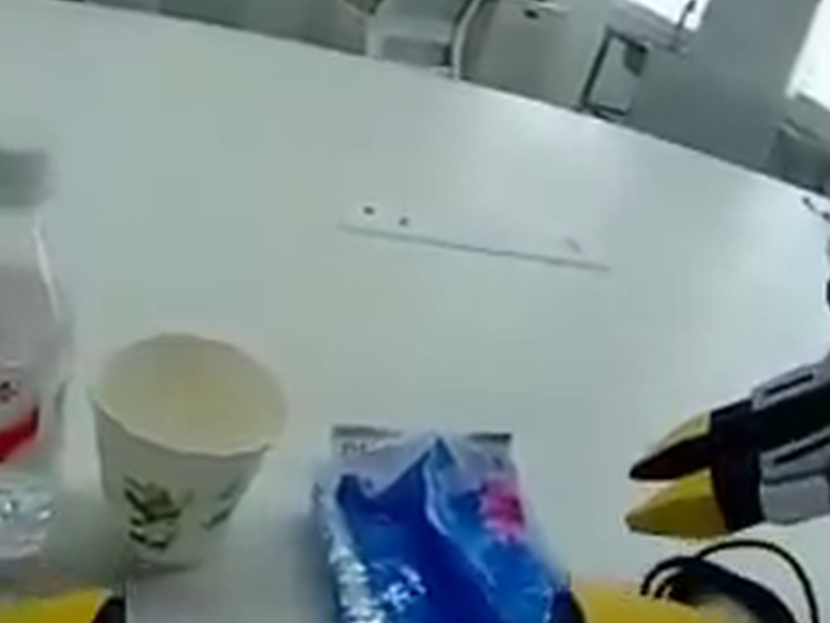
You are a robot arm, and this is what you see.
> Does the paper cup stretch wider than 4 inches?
nope
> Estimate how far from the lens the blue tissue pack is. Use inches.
The blue tissue pack sits about 11.4 inches away.
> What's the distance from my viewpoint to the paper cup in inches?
Around 11.5 inches.
